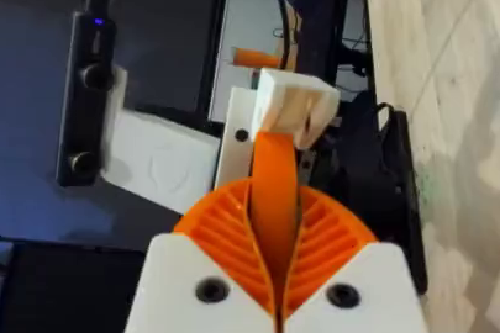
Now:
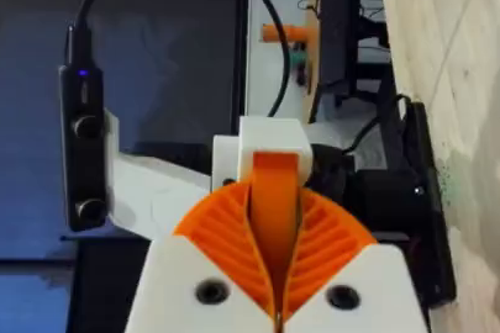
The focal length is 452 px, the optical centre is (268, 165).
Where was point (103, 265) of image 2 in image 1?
[39, 271]
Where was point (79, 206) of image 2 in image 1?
[73, 158]
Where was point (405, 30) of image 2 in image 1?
[392, 46]
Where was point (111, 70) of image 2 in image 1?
hidden
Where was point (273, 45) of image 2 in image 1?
[243, 69]
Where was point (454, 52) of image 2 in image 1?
[443, 63]
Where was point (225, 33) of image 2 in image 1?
[196, 53]
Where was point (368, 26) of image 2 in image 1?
[346, 53]
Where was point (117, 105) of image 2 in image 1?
hidden
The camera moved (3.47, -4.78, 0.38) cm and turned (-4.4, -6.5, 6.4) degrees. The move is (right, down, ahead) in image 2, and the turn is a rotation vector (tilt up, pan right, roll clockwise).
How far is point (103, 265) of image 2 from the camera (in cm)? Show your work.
Match in image 1: (39, 271)
Lens distortion: small
With the camera's turn undone = (39, 271) rotated by (4.4, 6.5, -6.4) degrees = (113, 251)
Parallax in y = 251 - 265 = -14 px
Pixels from centre = 251 - 165 = 86 px
Depth = (focal length · move down - pixels from centre · move ahead) / parallax = (452 · (-4.78) - 86 · 0.38) / (-14) = (-2160.56 - 32.68) / (-14) = -2193.24 / (-14) = 156.7 cm
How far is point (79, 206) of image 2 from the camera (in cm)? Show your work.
Match in image 1: (73, 158)
Lens distortion: small
With the camera's turn undone = (73, 158) rotated by (4.4, 6.5, -6.4) degrees = (129, 142)
Parallax in y = 142 - 206 = -64 px
Pixels from centre = 142 - 165 = -23 px
Depth = (focal length · move down - pixels from centre · move ahead) / parallax = (452 · (-4.78) - (-23) · 0.38) / (-64) = (-2160.56 - (-8.74)) / (-64) = -2151.82 / (-64) = 33.6 cm
